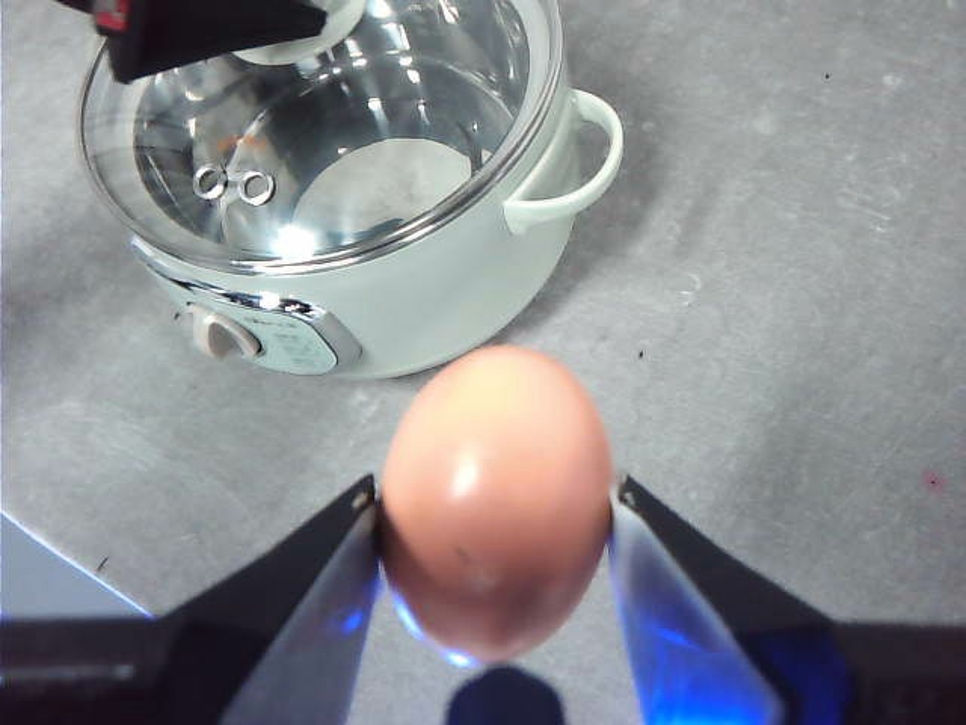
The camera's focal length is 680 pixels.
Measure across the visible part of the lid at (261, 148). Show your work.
Actual size ≈ 22.0 cm
Edge pixels: (98, 183), (554, 88)
Size in the image = √((554 - 98)² + (183 - 88)²) = 466 px
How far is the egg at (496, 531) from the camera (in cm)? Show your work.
Actual size ≈ 5.3 cm
Edge pixels: (496, 346), (496, 660)
Size in the image = 660 - 346 = 314 px
Distance = focal length × actual size / size in the image = 680 × 5.3 / 314 = 11.5 cm
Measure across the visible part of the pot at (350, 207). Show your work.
Actual size ≈ 22.7 cm
Edge pixels: (137, 236), (622, 139)
Size in the image = √((622 - 137)² + (236 - 139)²) = 495 px
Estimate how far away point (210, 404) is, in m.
0.42
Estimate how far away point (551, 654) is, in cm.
34.0
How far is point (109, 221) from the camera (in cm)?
49.4
